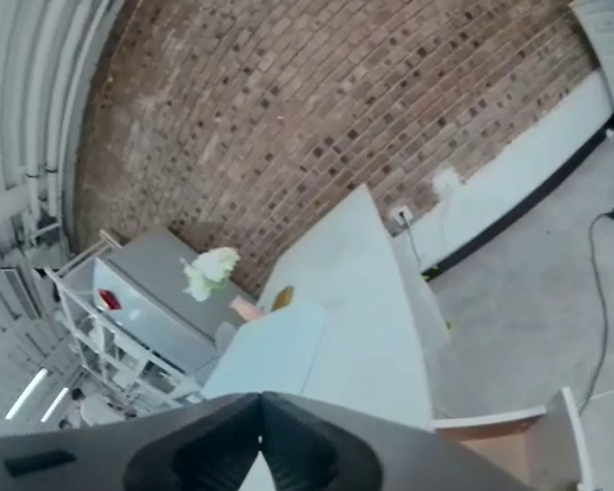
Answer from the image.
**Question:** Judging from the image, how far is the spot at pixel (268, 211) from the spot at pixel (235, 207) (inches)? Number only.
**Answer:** 8

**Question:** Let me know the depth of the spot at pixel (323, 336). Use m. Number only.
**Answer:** 0.38

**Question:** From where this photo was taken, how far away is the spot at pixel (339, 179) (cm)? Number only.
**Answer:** 113

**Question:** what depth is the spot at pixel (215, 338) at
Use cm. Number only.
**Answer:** 95

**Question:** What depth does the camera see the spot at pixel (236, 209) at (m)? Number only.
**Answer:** 1.26

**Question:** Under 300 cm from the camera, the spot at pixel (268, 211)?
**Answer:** Yes.

